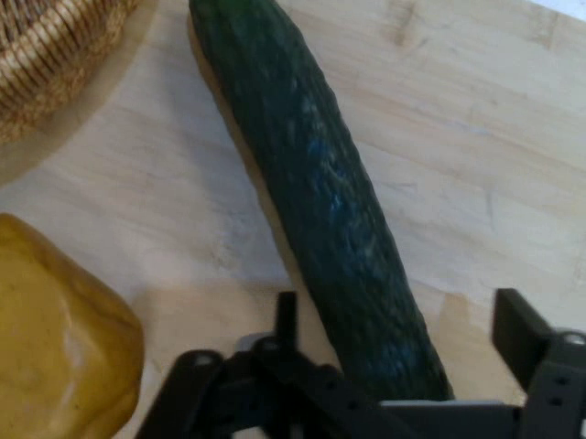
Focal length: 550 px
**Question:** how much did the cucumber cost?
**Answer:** I can't tell its price from a photo.

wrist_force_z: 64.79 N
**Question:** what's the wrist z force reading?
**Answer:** The wrist z force reads 64.79 N.

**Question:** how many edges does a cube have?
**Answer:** A cube has 12 edges.

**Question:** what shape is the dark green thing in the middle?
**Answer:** long and roughly cylindrical

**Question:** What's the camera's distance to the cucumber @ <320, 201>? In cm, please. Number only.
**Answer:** 19.5

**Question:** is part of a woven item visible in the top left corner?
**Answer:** Yes, part of a woven item shows in that corner.

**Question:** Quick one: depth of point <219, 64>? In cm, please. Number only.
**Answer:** 21.6

